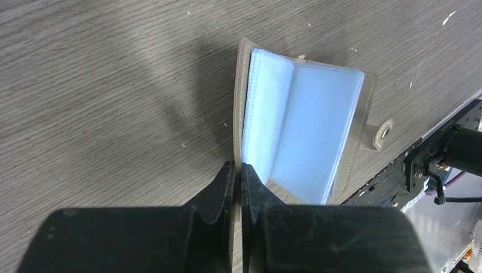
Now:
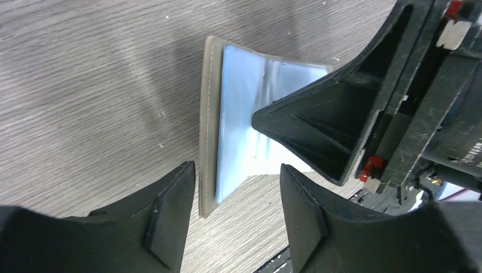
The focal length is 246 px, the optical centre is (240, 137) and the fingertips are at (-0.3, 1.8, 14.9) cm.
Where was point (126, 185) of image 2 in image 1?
[150, 186]
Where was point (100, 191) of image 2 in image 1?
[126, 194]
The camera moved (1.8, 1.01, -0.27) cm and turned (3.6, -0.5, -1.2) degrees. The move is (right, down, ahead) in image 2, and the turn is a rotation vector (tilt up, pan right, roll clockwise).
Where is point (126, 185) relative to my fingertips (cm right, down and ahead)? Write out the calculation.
Same point in image 1: (150, 186)
Lens distortion: small
With the camera's turn undone = (150, 186) rotated by (-3.6, 0.5, 1.2) degrees = (150, 200)
Disparity in x = 150 - 126 = 24 px
Pixels from centre = 150 - 240 = -90 px
Depth = (focal length * move right - pixels from centre * move ahead) / disparity = (246 * 1.8 - (-90) * (-0.27)) / 24 = (442.8 - 24.3) / 24 = 418.5 / 24 = 17.4 cm
Right of the camera = (x - centre x) * depth / focal length = (126 - 240) * 17.4 / 246 = -8.1 cm
Down from the camera = (y - centre y) * depth / focal length = (185 - 137) * 17.4 / 246 = 3.4 cm
Offset = (right, down, depth) - fingertips = (-8.1, 3.4, 17.4) - (-0.3, 1.8, 14.9) = (-7.8, 1.6, 2.5) cm
Would the fingertips close on that exact spot? no
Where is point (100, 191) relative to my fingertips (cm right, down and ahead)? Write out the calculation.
Same point in image 1: (126, 194)
Lens distortion: small
With the camera's turn undone = (126, 194) rotated by (-3.6, 0.5, 1.2) degrees = (125, 208)
Disparity in x = 125 - 100 = 25 px
Pixels from centre = 125 - 240 = -115 px
Depth = (focal length * move right - pixels from centre * move ahead) / disparity = (246 * 1.8 - (-115) * (-0.27)) / 25 = (442.8 - 31.05) / 25 = 411.75 / 25 = 16.5 cm
Right of the camera = (x - centre x) * depth / focal length = (100 - 240) * 16.5 / 246 = -9.4 cm
Down from the camera = (y - centre y) * depth / focal length = (191 - 137) * 16.5 / 246 = 3.6 cm
Offset = (right, down, depth) - fingertips = (-9.4, 3.6, 16.5) - (-0.3, 1.8, 14.9) = (-9.1, 1.8, 1.6) cm
Would the fingertips close on that exact spot? no
